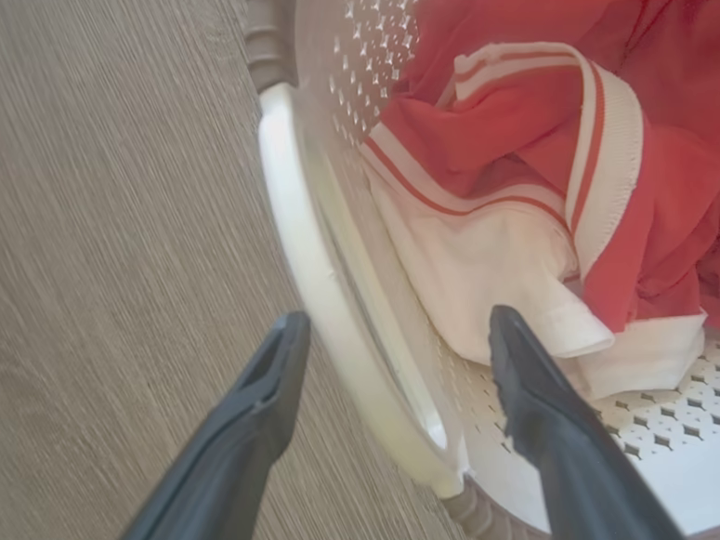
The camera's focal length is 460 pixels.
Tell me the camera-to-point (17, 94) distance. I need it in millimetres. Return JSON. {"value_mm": 283}
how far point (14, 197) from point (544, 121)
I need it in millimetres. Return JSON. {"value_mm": 305}
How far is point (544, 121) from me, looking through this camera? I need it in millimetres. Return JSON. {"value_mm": 164}
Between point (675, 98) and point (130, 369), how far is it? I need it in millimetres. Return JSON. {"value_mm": 329}
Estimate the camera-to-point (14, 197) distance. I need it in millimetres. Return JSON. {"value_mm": 291}
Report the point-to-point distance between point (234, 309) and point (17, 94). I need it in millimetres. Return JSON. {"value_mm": 180}
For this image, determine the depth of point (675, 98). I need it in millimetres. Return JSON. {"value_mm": 172}
